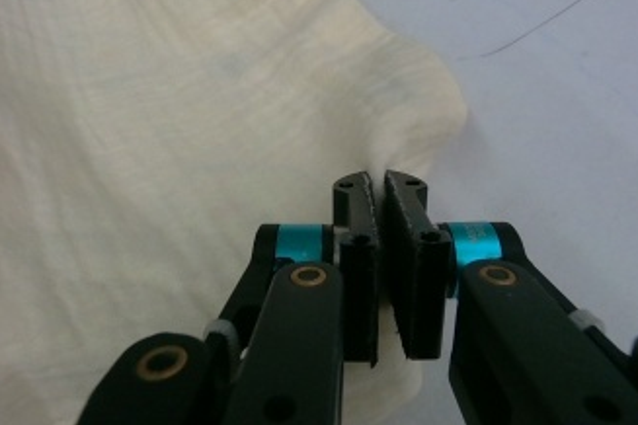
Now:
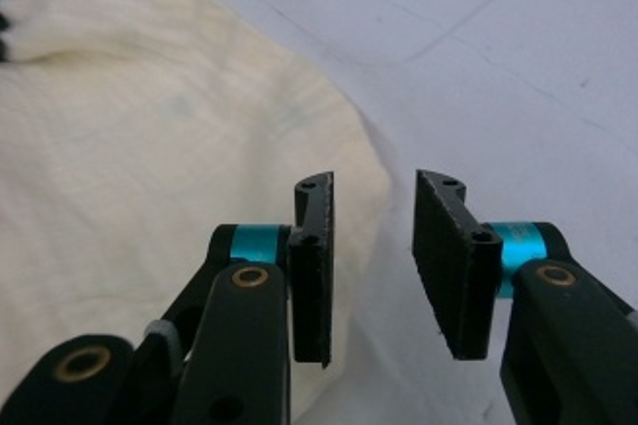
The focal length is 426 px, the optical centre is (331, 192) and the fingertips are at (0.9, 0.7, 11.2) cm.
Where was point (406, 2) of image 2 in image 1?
out of view
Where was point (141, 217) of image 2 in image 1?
[169, 188]
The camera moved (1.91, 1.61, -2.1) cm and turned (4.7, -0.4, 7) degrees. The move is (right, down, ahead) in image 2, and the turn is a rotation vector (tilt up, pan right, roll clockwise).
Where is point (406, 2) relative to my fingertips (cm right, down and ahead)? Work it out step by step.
Match in image 1: out of view, so can't triangulate
Estimated depth ≈ 18.6 cm
Right of the camera = (x - centre x) · depth / focal length = (406 - 331) · 18.6 / 426 = 3.3 cm
Down from the camera = (y - centre y) · depth / focal length = (2 - 192) · 18.6 / 426 = -8.3 cm
From the fingertips = (right, down, depth) - fingertips = (3.3, -8.3, 18.6) - (0.9, 0.7, 11.2) = (2.4, -9.0, 7.4) cm
Between the fingers? no
